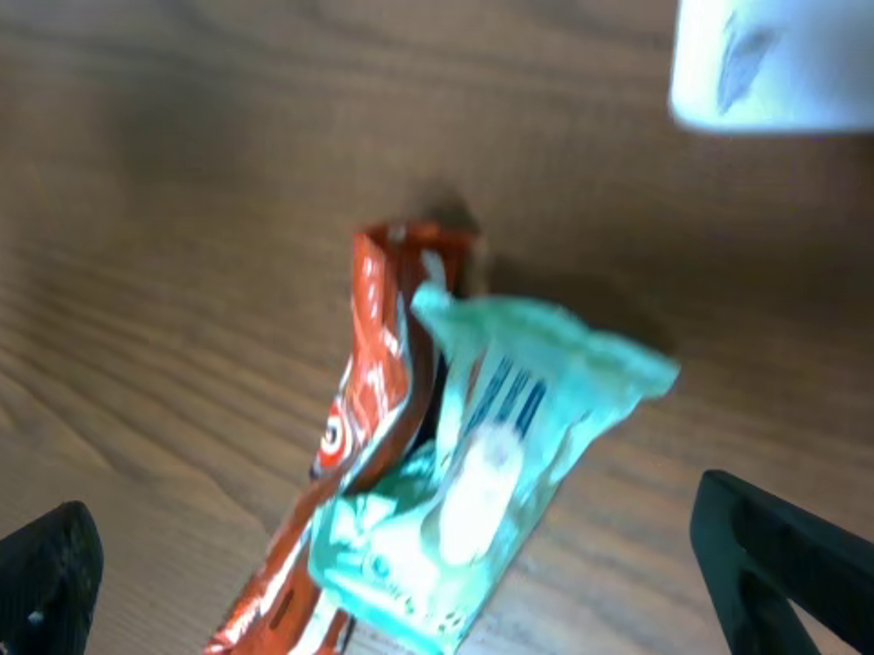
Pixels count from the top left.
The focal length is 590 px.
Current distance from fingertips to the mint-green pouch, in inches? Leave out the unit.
3.2
